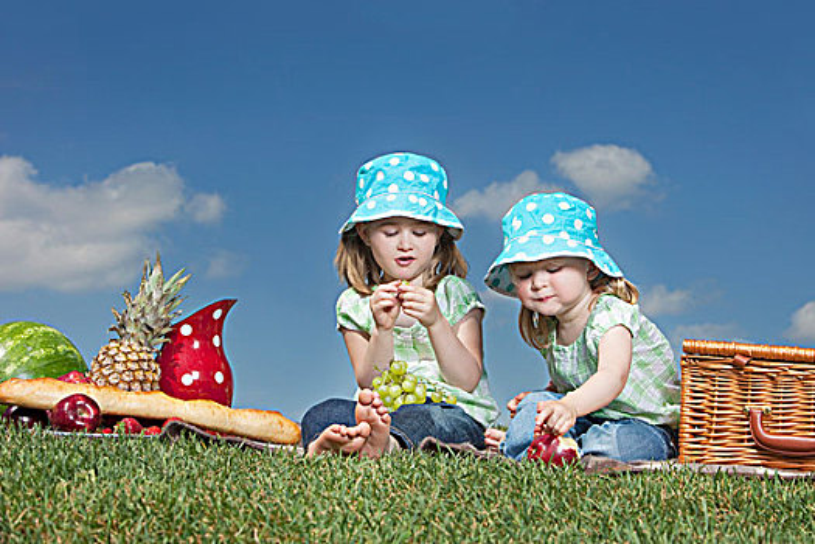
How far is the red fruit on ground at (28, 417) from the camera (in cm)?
553.9
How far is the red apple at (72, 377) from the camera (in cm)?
618.8
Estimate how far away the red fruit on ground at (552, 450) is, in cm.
431.6
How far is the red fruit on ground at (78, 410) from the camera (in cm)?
518.4
